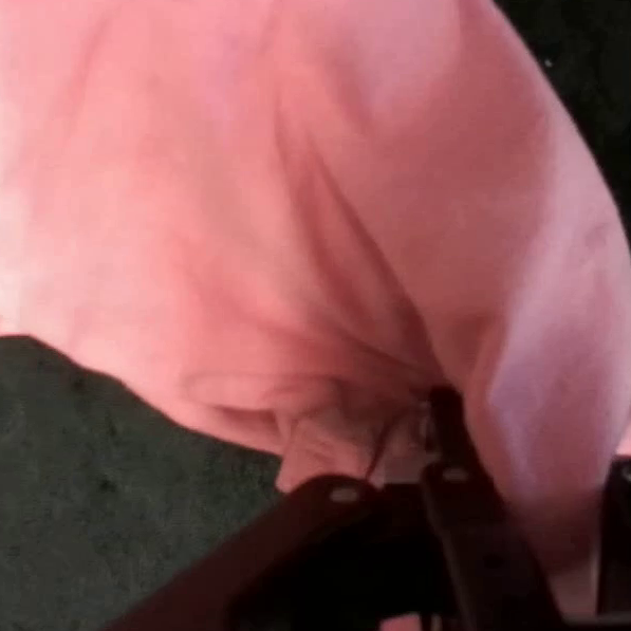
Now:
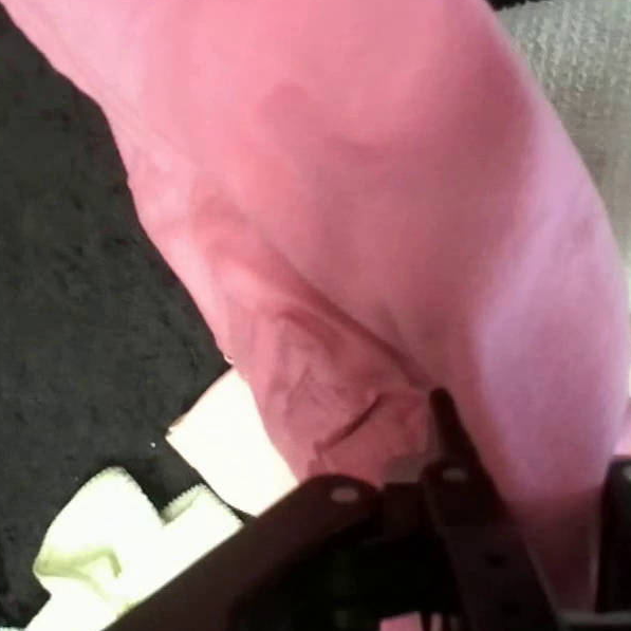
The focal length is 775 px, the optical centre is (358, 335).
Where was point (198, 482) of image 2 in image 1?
out of view
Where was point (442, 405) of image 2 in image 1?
on the gripper
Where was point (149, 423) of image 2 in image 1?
out of view
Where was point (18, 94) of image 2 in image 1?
hidden
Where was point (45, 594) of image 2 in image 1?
out of view
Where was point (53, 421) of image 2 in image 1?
out of view
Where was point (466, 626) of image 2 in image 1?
on the gripper
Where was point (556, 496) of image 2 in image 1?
on the gripper
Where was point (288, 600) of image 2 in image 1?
on the gripper
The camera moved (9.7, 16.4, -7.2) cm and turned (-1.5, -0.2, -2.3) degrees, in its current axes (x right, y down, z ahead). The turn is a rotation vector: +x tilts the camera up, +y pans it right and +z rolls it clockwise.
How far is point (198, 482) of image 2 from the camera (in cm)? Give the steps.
Match in image 1: out of view, so can't triangulate
Depth by eye ≈ 37.0 cm
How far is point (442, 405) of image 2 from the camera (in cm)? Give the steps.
Match in image 1: it moves with the camera, so can't triangulate
Depth by eye ≈ 15.6 cm
